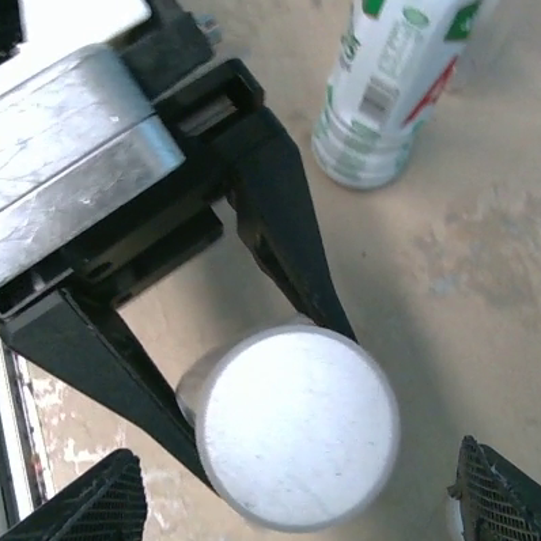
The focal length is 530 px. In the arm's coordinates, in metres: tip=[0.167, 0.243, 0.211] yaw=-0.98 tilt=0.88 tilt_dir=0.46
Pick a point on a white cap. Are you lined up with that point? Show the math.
White cap: at (295, 427)
Going straight down, the gripper lands at: (299, 475)
Gap right in the image ≈ -0.001 m
Gap up in the image ≈ 0.008 m
Image right, in the arm's axes = (cos(yaw), sin(yaw)) = (cos(-0.98), sin(-0.98)) = (0.557, -0.830)
Image up, in the arm's axes = (-sin(yaw), cos(yaw)) = (0.830, 0.557)
Move = gap right × image right + gap up × image up = -0.001 × (0.557, -0.830) + 0.008 × (0.830, 0.557) = (0.006, 0.005) m
Goal = tip + move = (0.167, 0.243) + (0.006, 0.005) = (0.173, 0.248) m
Length of the move = √(0.006² + 0.005²) = 0.008 m
Lined up (within 0.02 m)? 0.008 < 0.02, so yes
